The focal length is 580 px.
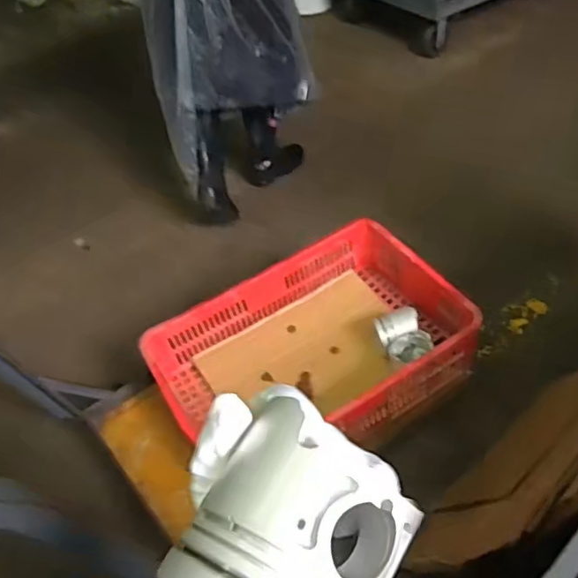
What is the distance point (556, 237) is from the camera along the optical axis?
143.1cm

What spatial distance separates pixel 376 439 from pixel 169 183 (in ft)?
3.725

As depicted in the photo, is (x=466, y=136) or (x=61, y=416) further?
(x=466, y=136)

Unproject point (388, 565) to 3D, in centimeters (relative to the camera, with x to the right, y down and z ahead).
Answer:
(4.3, 11.8, 23.2)

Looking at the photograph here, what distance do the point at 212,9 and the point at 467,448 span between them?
1274 millimetres

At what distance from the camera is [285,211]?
6.712ft

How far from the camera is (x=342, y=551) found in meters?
0.252

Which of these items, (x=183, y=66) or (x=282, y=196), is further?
(x=282, y=196)

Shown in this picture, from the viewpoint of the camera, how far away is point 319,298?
4.661 feet

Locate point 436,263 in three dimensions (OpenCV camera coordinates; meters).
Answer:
(0.398, -0.058, 1.539)

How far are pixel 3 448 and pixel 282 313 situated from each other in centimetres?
64.4

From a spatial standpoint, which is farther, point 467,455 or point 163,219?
point 163,219

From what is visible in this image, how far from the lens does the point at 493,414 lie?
4.441 feet

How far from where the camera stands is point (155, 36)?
167.1cm

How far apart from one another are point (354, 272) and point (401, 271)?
0.175 meters

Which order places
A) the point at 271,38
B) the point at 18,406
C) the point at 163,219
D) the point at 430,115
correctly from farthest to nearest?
the point at 163,219, the point at 271,38, the point at 430,115, the point at 18,406

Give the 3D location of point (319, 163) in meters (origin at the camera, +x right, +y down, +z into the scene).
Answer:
(0.127, -0.449, 2.263)

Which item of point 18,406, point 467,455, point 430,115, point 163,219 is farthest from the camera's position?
point 163,219

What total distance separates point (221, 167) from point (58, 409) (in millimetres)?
990

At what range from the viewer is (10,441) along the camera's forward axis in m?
1.139

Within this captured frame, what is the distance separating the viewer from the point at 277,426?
25.5cm

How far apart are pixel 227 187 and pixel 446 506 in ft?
4.035

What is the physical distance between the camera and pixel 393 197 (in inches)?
62.80
